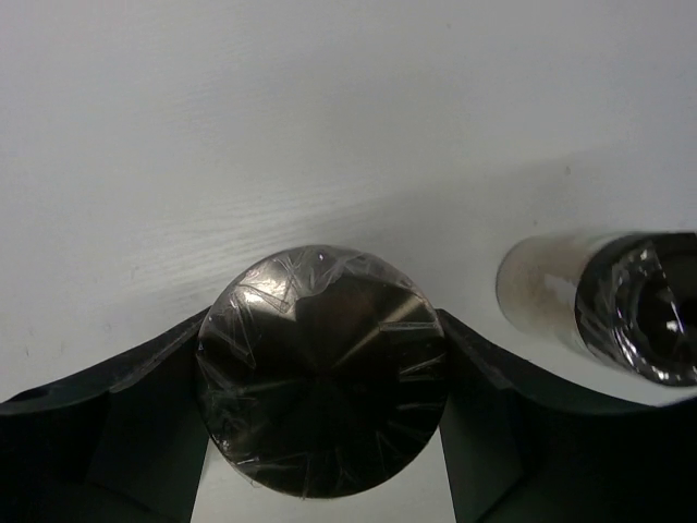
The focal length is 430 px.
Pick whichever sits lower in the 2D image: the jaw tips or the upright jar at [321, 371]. the upright jar at [321, 371]
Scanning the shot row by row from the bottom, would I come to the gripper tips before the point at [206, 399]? no
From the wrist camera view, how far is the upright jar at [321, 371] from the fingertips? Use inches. 1.7
